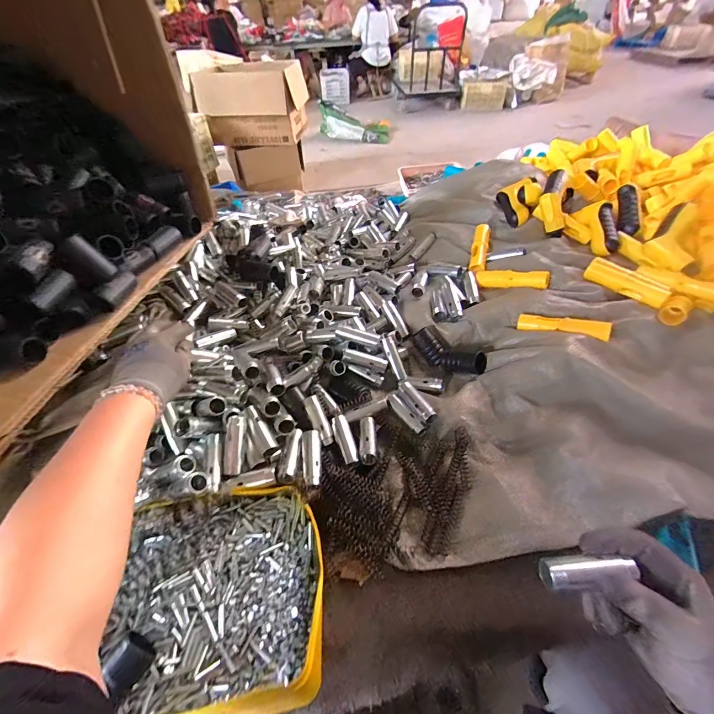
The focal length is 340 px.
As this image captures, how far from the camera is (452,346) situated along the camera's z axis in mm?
568

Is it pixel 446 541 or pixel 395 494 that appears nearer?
pixel 446 541

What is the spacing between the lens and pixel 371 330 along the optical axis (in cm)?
58.9

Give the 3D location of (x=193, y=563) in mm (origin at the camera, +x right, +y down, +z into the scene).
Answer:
(-175, 221, 366)

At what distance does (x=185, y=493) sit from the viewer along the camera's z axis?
0.381m

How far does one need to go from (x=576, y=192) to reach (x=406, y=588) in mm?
803

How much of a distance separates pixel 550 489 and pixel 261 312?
1.722 ft

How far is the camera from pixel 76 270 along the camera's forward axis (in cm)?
46.0

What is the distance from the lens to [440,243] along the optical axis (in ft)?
2.436

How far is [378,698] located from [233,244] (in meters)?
0.798

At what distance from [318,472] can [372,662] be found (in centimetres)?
19.0

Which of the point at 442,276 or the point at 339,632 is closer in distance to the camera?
the point at 339,632

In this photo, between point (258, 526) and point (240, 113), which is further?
point (240, 113)

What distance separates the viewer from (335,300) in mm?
664

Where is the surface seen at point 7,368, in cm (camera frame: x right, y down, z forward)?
(-42.7, 1.5, 41.8)

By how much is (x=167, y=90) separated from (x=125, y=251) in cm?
25.7

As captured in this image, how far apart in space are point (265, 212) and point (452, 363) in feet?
2.335

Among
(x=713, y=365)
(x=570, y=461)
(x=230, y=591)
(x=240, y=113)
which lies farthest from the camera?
(x=240, y=113)

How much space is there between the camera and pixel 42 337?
44.1 cm

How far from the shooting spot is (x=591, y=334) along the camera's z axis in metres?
0.491

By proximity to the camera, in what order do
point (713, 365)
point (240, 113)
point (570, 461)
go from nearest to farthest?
point (570, 461), point (713, 365), point (240, 113)

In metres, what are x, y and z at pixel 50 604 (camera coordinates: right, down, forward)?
(-0.191, 0.154, 0.213)

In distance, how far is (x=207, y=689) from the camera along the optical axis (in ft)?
1.008
